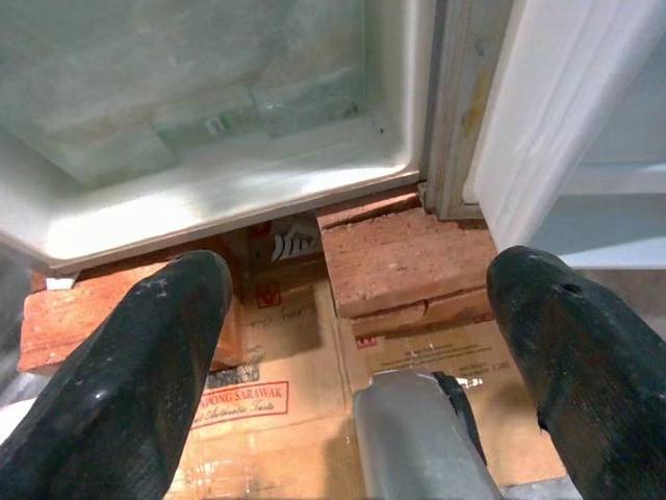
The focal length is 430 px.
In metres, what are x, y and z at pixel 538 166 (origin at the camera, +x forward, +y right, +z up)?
(0.242, 0.118, 0.049)

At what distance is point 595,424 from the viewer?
0.06 meters

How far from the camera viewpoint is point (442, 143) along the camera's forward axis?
0.34 meters

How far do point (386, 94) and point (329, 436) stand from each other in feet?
1.46

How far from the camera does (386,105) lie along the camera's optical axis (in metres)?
0.45

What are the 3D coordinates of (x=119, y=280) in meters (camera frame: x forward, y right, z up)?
(0.501, -0.256, -0.034)

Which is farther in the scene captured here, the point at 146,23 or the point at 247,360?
the point at 247,360

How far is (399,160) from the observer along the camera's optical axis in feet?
1.49

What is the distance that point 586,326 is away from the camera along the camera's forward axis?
6.6 centimetres

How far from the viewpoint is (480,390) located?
577mm

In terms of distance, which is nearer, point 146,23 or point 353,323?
point 146,23

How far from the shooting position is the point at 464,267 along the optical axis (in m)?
0.45

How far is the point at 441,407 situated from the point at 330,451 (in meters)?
0.37

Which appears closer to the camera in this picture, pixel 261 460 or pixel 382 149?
pixel 382 149

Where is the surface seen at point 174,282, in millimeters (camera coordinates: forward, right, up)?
(77, -29, -6)

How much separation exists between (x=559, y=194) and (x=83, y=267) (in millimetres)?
490

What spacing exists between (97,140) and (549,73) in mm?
432

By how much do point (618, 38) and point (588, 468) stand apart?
166 millimetres

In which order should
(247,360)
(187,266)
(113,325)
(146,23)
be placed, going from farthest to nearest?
(247,360), (146,23), (187,266), (113,325)

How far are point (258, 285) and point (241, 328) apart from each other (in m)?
0.07

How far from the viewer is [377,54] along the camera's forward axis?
416 mm

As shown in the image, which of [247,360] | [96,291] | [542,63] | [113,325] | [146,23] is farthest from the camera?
[247,360]

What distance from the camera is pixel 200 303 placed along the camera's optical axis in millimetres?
80
